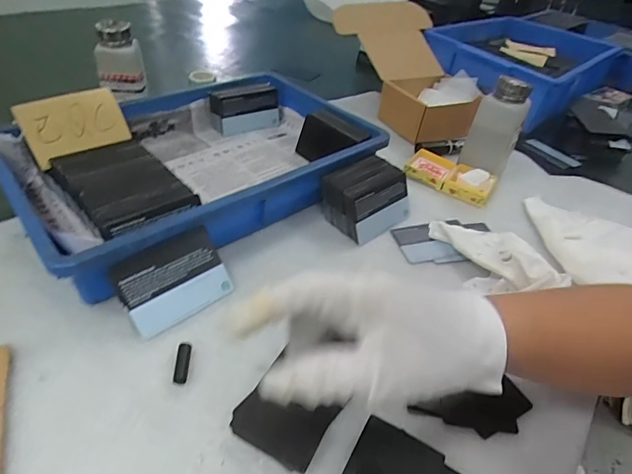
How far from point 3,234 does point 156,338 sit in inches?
8.15

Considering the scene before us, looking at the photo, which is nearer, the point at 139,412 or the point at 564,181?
the point at 139,412

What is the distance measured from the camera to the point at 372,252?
0.432 meters

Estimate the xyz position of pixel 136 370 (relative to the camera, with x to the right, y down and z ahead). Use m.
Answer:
(-0.131, 0.098, 0.305)

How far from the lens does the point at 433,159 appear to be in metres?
0.561

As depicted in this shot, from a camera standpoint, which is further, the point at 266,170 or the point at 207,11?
the point at 207,11

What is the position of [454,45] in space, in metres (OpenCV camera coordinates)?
(0.224, -0.311, 0.678)

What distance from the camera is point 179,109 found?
1.779 ft

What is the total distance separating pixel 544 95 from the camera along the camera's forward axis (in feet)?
2.130

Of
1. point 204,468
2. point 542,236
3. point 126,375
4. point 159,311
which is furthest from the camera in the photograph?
point 542,236

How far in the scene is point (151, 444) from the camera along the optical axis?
0.270 metres

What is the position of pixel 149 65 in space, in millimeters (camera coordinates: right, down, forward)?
(-582, -599, 1460)

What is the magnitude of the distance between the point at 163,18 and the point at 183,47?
0.110 m

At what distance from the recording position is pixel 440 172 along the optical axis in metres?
0.558

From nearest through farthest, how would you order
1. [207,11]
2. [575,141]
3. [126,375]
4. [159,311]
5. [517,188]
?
[126,375]
[159,311]
[517,188]
[575,141]
[207,11]

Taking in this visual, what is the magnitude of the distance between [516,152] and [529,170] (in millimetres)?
42

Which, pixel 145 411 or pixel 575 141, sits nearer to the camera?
pixel 145 411

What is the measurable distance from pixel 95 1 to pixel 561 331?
5.186 feet

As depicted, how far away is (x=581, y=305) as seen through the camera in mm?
296

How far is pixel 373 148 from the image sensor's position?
1.582 ft

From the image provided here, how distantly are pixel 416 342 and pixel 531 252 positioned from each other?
0.941 ft

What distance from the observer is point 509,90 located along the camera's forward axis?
0.496m

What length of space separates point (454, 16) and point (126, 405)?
94.6cm
